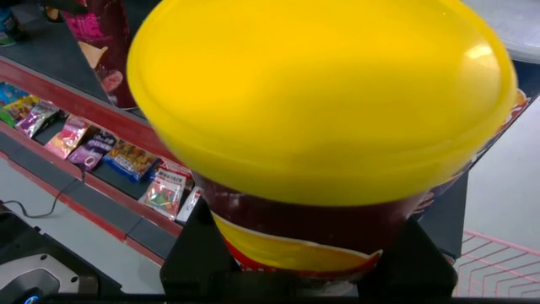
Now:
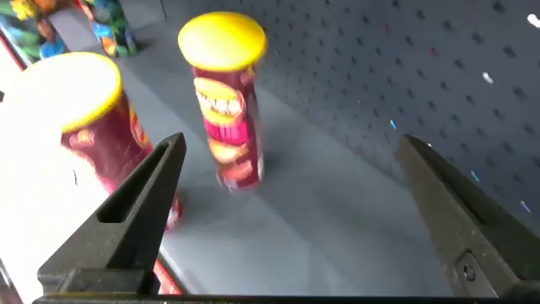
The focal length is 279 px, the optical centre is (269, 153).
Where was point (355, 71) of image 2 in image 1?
out of view
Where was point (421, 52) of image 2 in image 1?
out of view
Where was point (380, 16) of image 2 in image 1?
out of view
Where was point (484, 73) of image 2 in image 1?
out of view
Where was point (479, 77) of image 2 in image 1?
out of view
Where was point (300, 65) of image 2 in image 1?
out of view
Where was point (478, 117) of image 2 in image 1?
out of view
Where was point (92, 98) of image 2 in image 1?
out of view
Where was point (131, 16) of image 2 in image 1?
out of view
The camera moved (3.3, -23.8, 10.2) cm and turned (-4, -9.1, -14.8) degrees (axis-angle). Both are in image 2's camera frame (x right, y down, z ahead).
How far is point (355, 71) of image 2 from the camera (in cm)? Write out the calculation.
In image 1: out of view, so can't triangulate
Depth ≈ 34.0 cm
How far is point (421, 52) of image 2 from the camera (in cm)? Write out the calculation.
In image 1: out of view, so can't triangulate
Depth ≈ 27.0 cm
